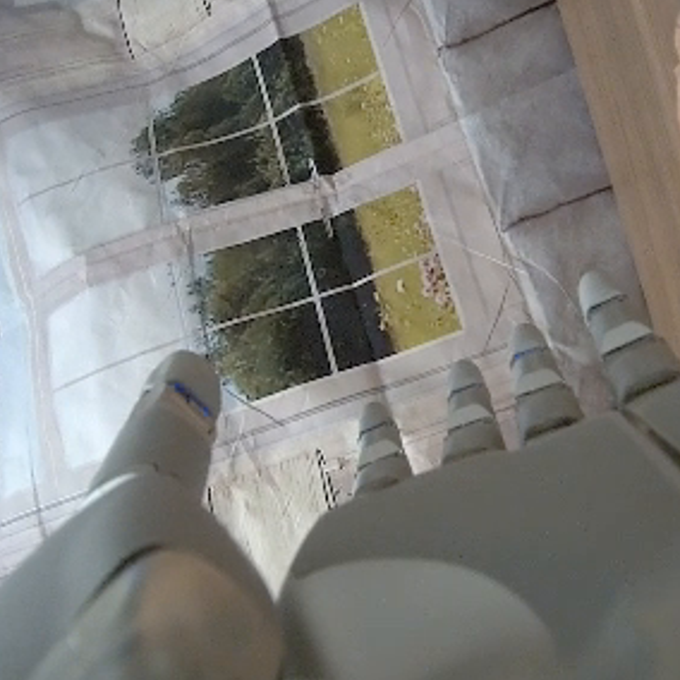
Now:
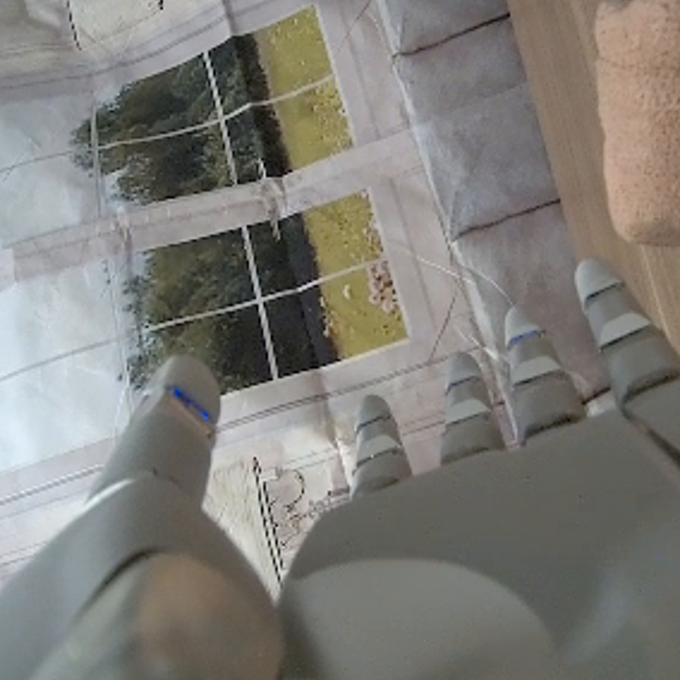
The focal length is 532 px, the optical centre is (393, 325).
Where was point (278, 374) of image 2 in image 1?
[338, 368]
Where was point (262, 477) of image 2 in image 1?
[325, 467]
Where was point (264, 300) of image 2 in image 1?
[320, 297]
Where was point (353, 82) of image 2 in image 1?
[399, 77]
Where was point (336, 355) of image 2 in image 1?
[392, 348]
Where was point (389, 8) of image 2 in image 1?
[433, 0]
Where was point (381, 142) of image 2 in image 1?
[429, 135]
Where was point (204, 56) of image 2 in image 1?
[253, 59]
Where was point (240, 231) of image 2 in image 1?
[295, 230]
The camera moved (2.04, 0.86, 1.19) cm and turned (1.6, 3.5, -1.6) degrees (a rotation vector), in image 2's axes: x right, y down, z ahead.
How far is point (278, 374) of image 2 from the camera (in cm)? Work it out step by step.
In image 1: (338, 368)
Lens distortion: small
Corrected for the turn = (338, 368) rotated by (-1.6, -3.5, 1.6) degrees = (303, 381)
Shift in x = 303 − 278 = 25 px
Pixels from centre = 303 − 393 = -90 px
Depth = (focal length × move right − pixels from centre × move ahead) / shift = (532 × 2.04 − (-90) × 1.19) / 25 = (1085.28 − (-107.1)) / 25 = 1192.38 / 25 = 47.7 cm
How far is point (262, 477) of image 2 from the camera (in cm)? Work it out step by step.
In image 1: (325, 467)
Lens distortion: small, but non-square pixels can throw off triangulation
Depth by eye ≈ 46.7 cm
